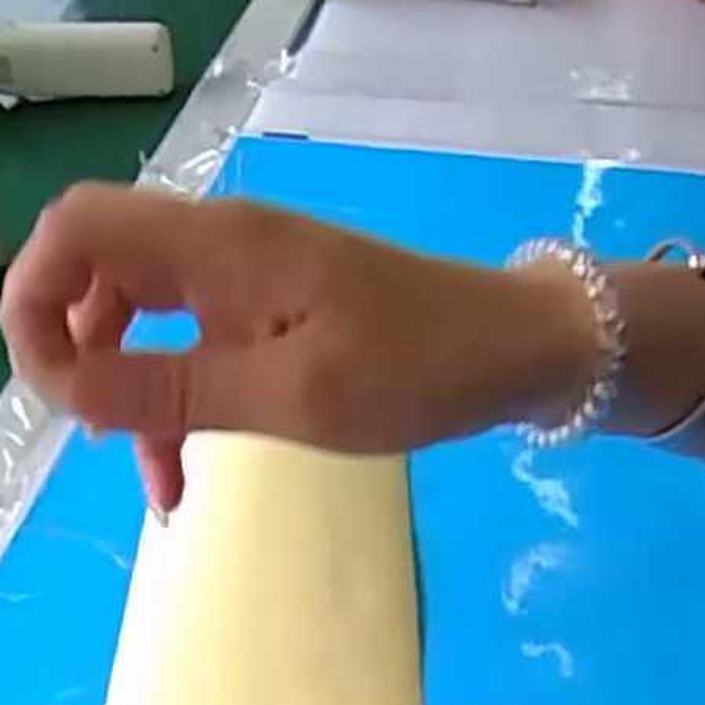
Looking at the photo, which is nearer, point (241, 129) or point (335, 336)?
point (335, 336)

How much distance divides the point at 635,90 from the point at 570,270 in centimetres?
38.3

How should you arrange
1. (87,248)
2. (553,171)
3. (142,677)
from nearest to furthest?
(87,248)
(142,677)
(553,171)

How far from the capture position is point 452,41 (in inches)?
26.16

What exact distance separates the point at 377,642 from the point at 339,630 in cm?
1.3

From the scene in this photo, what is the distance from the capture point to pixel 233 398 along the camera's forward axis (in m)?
0.258

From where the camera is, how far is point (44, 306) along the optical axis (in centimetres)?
25.1

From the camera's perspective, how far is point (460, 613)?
1.214ft

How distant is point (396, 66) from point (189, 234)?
1.381ft

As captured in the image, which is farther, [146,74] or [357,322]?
[146,74]

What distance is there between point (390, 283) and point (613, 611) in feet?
0.548

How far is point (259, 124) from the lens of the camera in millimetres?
613

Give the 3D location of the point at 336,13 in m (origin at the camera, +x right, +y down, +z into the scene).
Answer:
(-0.010, -0.214, 0.699)

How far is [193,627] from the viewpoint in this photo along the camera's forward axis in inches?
14.46

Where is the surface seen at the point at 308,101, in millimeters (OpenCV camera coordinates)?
(-25, -141, 623)

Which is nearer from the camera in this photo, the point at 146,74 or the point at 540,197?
the point at 540,197

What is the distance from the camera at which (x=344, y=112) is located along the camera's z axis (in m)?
0.611

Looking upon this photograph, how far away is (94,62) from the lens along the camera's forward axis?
0.641m

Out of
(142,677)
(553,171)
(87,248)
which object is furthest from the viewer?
(553,171)

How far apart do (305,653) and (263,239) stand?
163mm

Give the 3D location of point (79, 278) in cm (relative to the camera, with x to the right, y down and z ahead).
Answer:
(-6.1, -1.7, 25.2)

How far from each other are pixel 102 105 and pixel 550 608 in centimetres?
42.7

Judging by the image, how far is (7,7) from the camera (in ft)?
4.695
